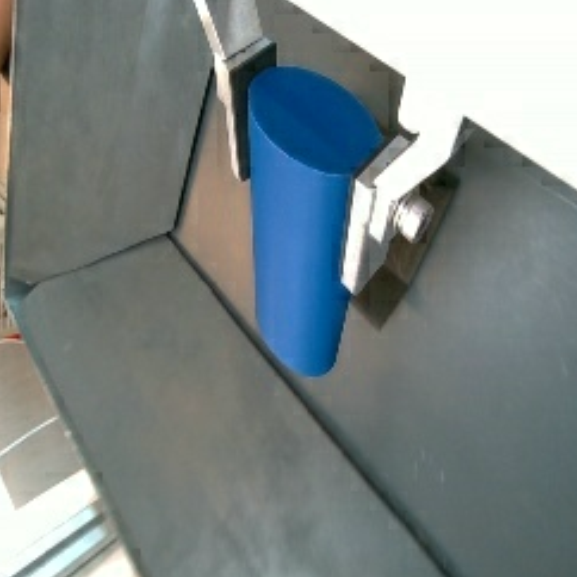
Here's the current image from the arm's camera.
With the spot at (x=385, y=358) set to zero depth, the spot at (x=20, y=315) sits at 15 cm.
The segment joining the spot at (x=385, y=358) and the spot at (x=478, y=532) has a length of 13 cm.
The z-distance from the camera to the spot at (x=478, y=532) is 32 cm.
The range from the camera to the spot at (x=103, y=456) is 42 cm.
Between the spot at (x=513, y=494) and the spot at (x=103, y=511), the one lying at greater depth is the spot at (x=103, y=511).
